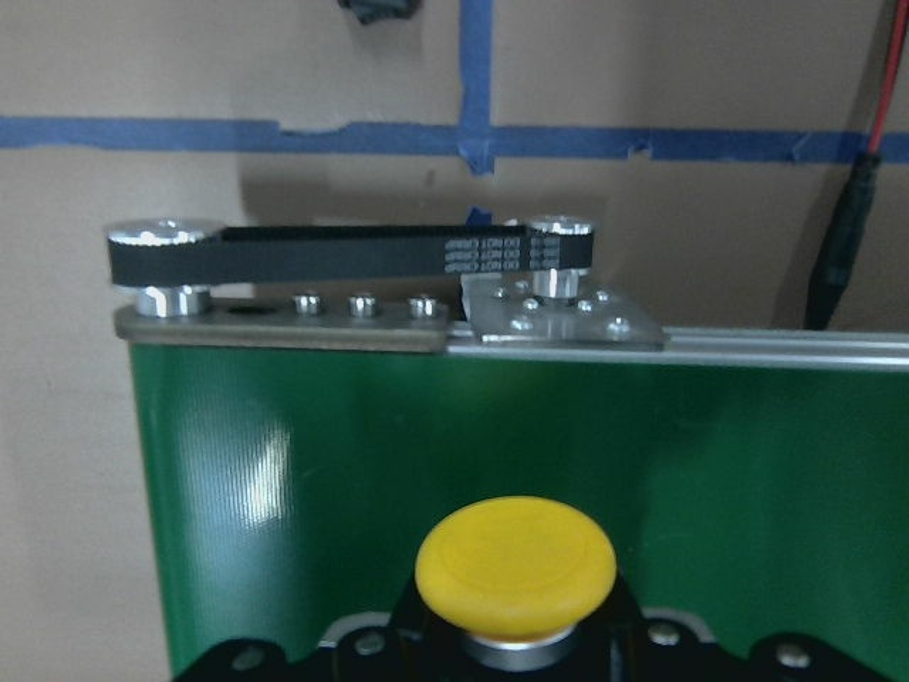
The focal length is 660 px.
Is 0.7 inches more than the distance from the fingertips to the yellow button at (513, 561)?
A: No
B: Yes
A
